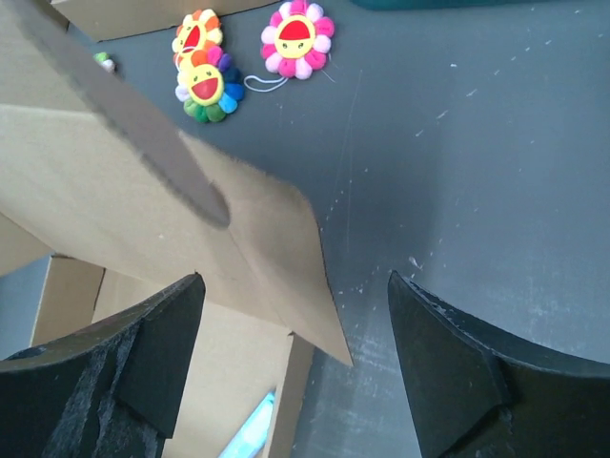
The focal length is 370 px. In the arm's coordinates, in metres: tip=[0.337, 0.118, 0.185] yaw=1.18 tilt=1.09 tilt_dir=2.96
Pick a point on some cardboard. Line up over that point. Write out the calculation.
Cardboard: at (109, 19)
Where the gripper would land: (374, 292)
Error right in the picture ≈ -0.283 m
Error up in the picture ≈ 0.302 m
Picture right, in the arm's axes = (cos(yaw), sin(yaw)) = (cos(1.18), sin(1.18)) = (0.381, 0.925)
Picture up, in the arm's axes = (-sin(yaw), cos(yaw)) = (-0.925, 0.381)
Move = error right · picture right + error up · picture up = -0.283 · (0.381, 0.925) + 0.302 · (-0.925, 0.381) = (-0.387, -0.147) m
Target = tip + move = (0.337, 0.118) + (-0.387, -0.147) = (-0.050, -0.029) m
Length of the move = √((-0.387)² + (-0.147)²) = 0.414 m
Lined up before moving (within 0.02 m)? 0.414 ≥ 0.02, so no
